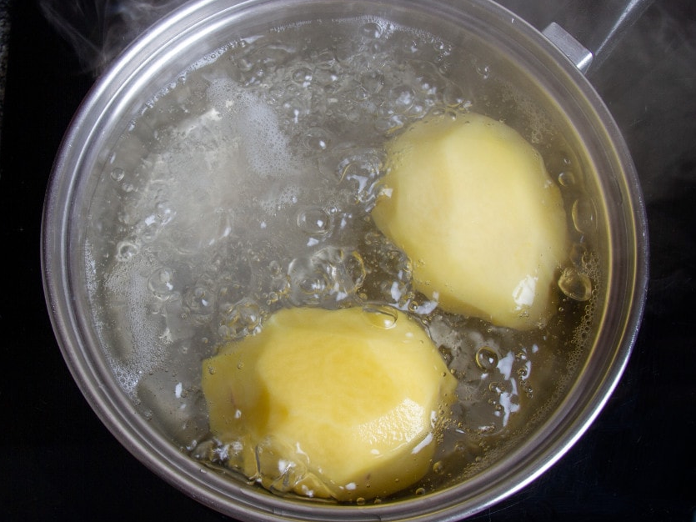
**Taking 12 cm as the threshold, is the boiled potato @ 330,401 beyond it from the camera? Reply YES or NO.**
YES

**Could you check if the spot at 596,341 is closer to the camera than 55 cm? Reply YES or NO.**
YES

**Tell me how far it is between the pot interior @ 293,224 and the boiled potato @ 330,401. Measure in cm. Just the number.**
5.8

**At what distance from the camera does the spot at 453,159 appear in cm? Just the number.**
27.1

**the depth at the pot interior @ 293,224 in cm? Just the number.**
28.1

**Distance from the spot at 453,159 to the spot at 284,434 in cm? Just the number.**
9.8

**Distance between the spot at 596,341 and the spot at 217,179 please
Measure in cm. Just the number.**
12.9

